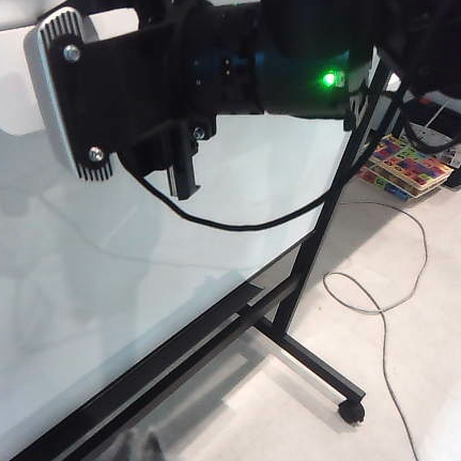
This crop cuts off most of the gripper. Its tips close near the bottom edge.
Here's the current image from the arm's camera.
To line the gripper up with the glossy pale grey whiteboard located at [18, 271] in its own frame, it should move 14 centimeters to the left and 14 centimeters down.
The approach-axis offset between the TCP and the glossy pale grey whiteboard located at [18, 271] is 30 centimeters.
